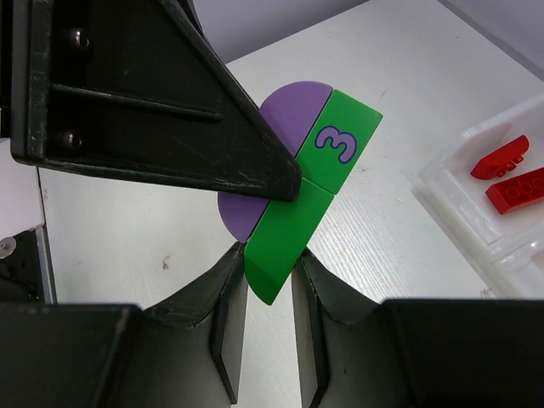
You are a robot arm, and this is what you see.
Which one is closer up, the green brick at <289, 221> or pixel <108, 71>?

Pixel <108, 71> sits closer.

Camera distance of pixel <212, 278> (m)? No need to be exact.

About 0.10 meters.

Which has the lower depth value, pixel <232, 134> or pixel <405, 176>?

Pixel <232, 134> is closest.

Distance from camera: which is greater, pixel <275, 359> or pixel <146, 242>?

Pixel <146, 242>.

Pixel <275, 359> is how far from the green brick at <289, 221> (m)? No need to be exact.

0.27 meters

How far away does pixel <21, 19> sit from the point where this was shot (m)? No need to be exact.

Approximately 0.09 meters.

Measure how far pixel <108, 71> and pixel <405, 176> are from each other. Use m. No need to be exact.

Close to 0.38 meters.

